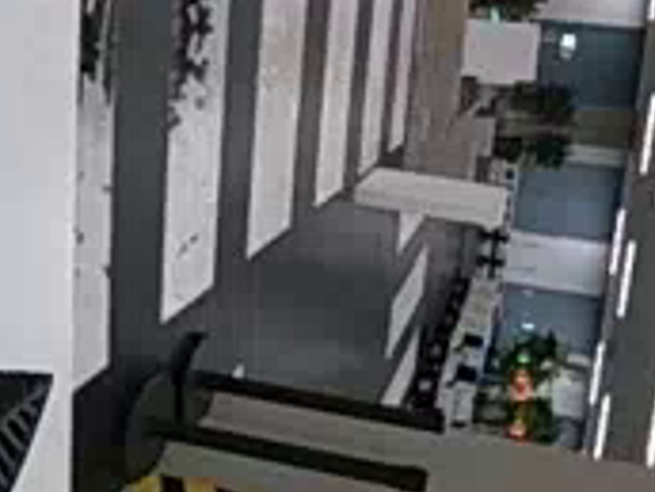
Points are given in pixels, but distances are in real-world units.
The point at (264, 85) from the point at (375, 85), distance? Around 198 cm.
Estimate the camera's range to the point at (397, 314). Around 741 cm.
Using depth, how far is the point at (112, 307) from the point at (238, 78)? Around 100 cm.
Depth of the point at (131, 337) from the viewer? Around 245 cm.
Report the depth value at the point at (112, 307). Around 231 cm.
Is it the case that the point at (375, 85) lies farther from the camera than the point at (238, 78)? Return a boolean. True
